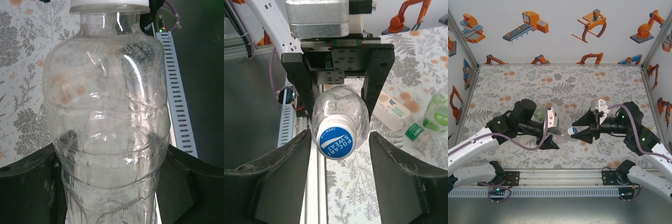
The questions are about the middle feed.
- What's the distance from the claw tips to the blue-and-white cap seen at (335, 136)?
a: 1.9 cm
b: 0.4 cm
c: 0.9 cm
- a
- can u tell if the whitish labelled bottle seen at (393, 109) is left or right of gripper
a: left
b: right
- b
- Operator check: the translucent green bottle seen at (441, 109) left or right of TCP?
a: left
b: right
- b
